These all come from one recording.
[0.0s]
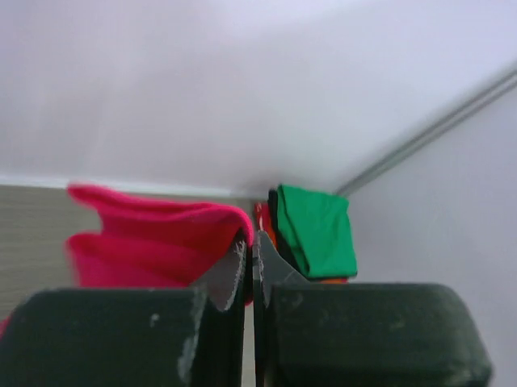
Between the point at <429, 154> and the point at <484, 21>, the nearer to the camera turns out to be the point at <484, 21>.
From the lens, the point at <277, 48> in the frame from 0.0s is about 0.460 m away.
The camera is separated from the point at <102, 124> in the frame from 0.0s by 0.506 m.
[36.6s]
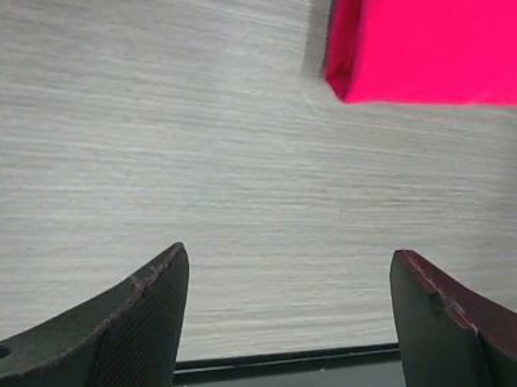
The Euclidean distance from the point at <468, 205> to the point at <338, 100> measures 0.159 m.
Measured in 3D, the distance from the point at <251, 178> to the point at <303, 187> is 0.035 m.
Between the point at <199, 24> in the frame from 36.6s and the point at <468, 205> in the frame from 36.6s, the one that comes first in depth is the point at <199, 24> in the frame from 36.6s.
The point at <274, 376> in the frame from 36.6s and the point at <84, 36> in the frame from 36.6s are 0.266 m apart.
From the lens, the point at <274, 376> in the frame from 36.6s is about 0.385 m away.
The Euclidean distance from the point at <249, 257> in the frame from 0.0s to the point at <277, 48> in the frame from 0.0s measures 0.426 m.
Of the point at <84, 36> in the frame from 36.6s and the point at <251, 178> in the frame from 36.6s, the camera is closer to the point at <84, 36> in the frame from 36.6s.
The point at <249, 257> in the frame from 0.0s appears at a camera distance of 0.107 m.
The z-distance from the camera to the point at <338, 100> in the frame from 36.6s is 0.283 m.
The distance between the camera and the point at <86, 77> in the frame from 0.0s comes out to 0.425 m.
